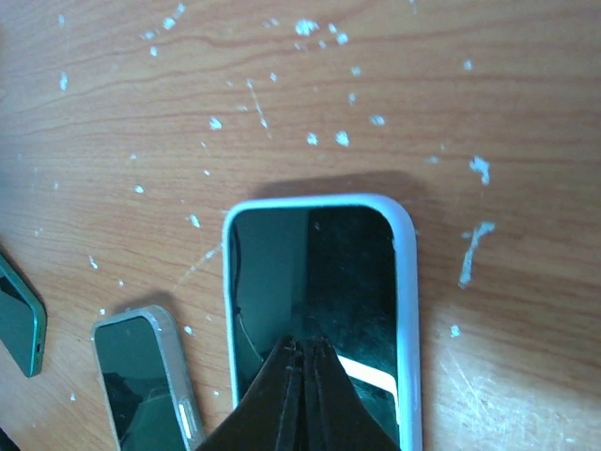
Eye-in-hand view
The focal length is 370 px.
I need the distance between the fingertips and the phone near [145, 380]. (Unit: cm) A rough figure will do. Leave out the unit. 13
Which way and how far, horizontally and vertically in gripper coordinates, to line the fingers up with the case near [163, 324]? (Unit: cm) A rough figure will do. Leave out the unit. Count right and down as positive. -7, 6
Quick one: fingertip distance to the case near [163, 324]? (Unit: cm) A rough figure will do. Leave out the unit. 11
